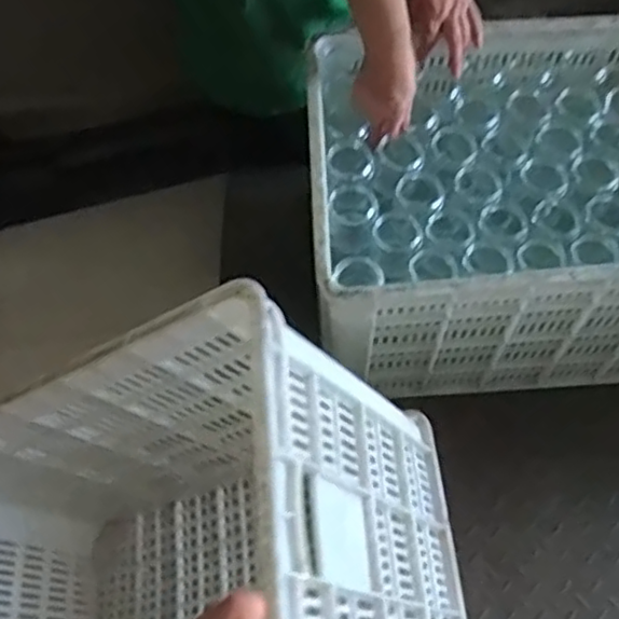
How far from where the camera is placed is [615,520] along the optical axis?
1005 millimetres

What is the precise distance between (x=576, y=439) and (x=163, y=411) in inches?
25.69

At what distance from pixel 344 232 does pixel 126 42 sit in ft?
2.163

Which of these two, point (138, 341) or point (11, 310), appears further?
point (11, 310)

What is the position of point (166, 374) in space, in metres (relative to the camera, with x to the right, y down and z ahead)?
(-0.148, 0.069, 0.728)

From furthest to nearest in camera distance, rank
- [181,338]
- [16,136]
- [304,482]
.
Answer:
[16,136] → [181,338] → [304,482]

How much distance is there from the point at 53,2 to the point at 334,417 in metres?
0.987

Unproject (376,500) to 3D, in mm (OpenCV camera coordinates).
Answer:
(66, 188, 667)

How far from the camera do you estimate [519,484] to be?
1.038m

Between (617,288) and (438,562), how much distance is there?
1.315ft

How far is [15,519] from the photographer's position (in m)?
0.972

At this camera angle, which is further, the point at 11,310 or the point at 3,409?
the point at 11,310

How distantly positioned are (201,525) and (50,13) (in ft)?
3.009

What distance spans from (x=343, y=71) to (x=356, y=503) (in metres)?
0.609

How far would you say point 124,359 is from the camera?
0.702 meters

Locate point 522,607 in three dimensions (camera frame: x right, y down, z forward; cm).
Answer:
(30.5, 42.7, 95.1)

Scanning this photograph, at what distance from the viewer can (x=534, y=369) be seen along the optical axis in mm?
1060

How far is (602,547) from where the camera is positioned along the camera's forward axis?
985mm

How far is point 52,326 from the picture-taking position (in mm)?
1467

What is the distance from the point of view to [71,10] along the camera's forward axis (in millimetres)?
1282

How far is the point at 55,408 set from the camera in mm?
765

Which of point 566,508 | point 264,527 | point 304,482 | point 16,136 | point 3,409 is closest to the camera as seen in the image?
point 264,527
